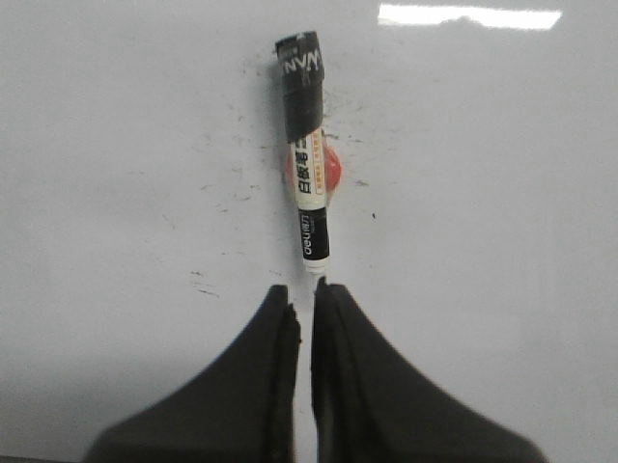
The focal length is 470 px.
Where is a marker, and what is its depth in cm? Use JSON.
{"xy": [299, 55], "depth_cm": 20.4}
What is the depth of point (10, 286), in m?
0.299
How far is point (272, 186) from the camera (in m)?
0.262
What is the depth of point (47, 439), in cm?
34.8
